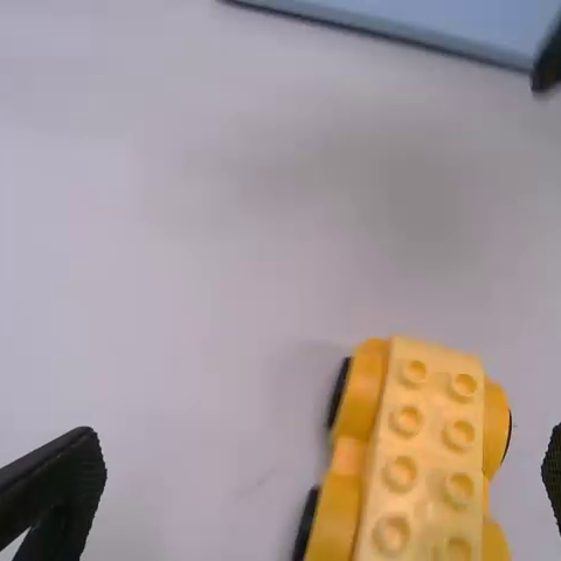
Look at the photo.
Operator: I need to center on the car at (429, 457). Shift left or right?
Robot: right
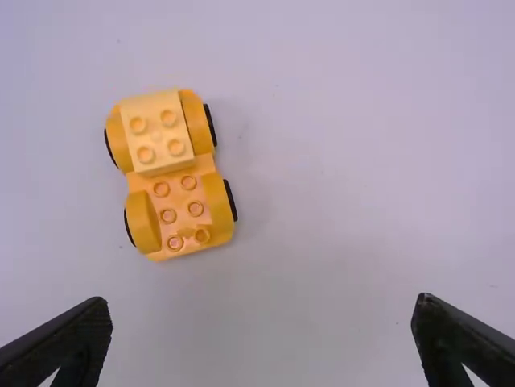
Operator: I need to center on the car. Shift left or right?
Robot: left
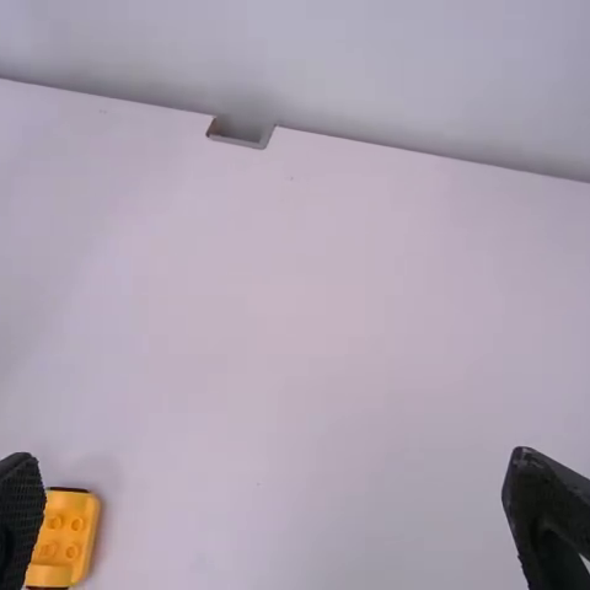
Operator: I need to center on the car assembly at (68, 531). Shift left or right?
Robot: left
